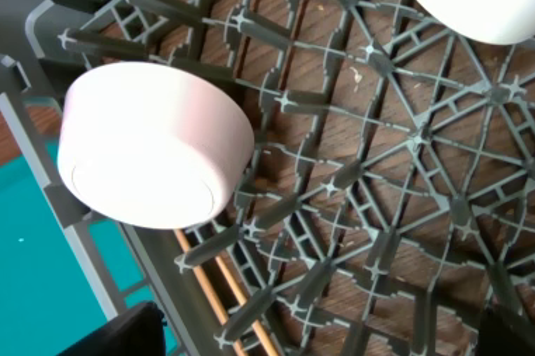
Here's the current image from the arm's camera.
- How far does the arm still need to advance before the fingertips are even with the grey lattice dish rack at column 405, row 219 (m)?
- 0.205m
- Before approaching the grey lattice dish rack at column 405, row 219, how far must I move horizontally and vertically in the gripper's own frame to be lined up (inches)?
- right 2.3in and down 4.0in
